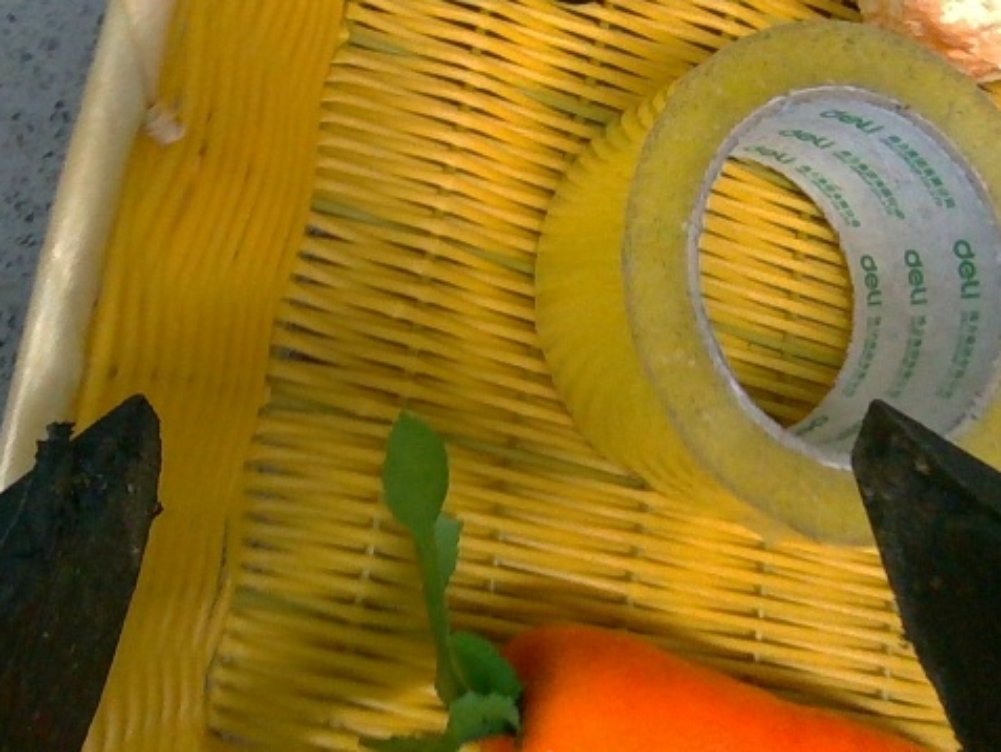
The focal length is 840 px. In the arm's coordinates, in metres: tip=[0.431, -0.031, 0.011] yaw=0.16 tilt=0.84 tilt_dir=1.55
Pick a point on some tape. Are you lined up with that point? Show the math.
Tape: pixel (930, 192)
Going straight down, the gripper lands at: (380, 476)
Error right in the image ≈ 0.124 m
Error up in the image ≈ 0.066 m
Image right, in the arm's axes = (cos(yaw), sin(yaw)) = (cos(0.16), sin(0.16)) = (0.987, 0.159)
Image up, in the arm's axes = (-sin(yaw), cos(yaw)) = (-0.159, 0.987)
Move = error right × image right + error up × image up = 0.124 × (0.987, 0.159) + 0.066 × (-0.159, 0.987) = (0.112, 0.085) m
Target = tip + move = (0.431, -0.031) + (0.112, 0.085) = (0.543, 0.054) m
Length of the move = √(0.112² + 0.085²) = 0.141 m
Lined up (within 0.02 m)? 0.141 ≥ 0.02, so no
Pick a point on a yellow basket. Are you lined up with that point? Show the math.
Yellow basket: pixel (324, 150)
Going straight down, the gripper lands at: (380, 476)
Error right in the image ≈ -0.016 m
Error up in the image ≈ 0.076 m
Image right, in the arm's axes = (cos(yaw), sin(yaw)) = (cos(0.16), sin(0.16)) = (0.987, 0.159)
Image up, in the arm's axes = (-sin(yaw), cos(yaw)) = (-0.159, 0.987)
Move = error right × image right + error up × image up = -0.016 × (0.987, 0.159) + 0.076 × (-0.159, 0.987) = (-0.028, 0.072) m
Target = tip + move = (0.431, -0.031) + (-0.028, 0.072) = (0.403, 0.041) m
Length of the move = √((-0.028)² + 0.072²) = 0.077 m
Lined up (within 0.02 m)? 0.077 ≥ 0.02, so no
